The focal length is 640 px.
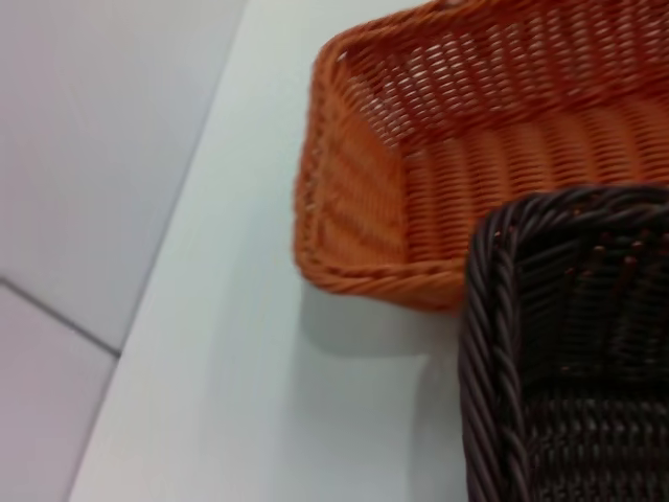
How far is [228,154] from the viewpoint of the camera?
22.87 inches

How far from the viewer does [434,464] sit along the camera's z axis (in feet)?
1.208

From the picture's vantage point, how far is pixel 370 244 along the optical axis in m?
0.410

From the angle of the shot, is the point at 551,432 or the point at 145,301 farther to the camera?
the point at 145,301

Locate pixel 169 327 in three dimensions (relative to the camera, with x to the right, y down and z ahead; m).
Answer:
(-0.123, 0.058, 0.499)

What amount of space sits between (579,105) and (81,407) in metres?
0.419

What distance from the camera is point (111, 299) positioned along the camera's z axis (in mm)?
498

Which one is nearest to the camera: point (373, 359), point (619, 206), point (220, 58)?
point (619, 206)

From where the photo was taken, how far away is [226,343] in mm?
472

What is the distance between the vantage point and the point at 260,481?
1.323 feet

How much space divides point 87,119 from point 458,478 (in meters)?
0.352

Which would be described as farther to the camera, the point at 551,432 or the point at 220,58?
the point at 220,58

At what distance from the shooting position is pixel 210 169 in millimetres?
578

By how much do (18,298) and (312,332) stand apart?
196mm

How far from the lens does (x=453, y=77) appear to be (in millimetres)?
455

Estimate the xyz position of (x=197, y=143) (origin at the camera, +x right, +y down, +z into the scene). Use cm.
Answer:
(-12.2, -10.3, 59.9)

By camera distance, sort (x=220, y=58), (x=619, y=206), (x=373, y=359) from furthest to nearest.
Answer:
(x=220, y=58) > (x=373, y=359) > (x=619, y=206)

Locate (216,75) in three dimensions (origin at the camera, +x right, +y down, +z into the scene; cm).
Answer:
(-10.9, -17.5, 62.9)

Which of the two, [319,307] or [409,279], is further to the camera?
[319,307]

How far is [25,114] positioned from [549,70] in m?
0.352

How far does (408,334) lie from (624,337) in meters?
0.131

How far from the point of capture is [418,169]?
0.478 m

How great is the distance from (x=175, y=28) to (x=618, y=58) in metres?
0.361
